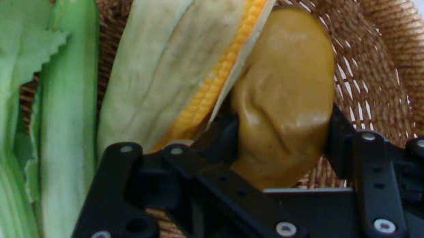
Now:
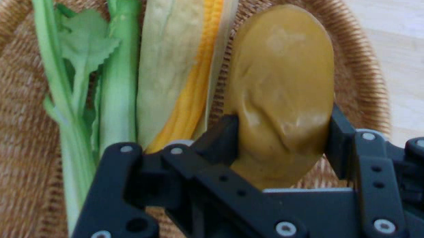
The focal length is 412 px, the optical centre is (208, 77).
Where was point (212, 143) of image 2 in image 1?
on the gripper
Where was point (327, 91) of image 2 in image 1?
moved
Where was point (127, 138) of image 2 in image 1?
[80, 183]
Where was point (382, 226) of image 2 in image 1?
on the gripper
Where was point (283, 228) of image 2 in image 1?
on the gripper
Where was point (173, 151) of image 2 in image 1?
on the gripper
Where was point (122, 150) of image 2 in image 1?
on the gripper
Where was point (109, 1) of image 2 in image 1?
out of view
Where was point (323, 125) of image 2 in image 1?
moved
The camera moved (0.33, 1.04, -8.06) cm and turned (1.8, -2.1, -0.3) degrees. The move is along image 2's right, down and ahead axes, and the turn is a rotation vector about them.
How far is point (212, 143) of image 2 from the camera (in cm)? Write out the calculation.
Match in image 1: it moves with the camera, so can't triangulate
Depth by eye ≈ 15.3 cm
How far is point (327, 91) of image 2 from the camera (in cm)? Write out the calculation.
Match in image 1: it moved, so can't triangulate
Depth by eye ≈ 17.5 cm
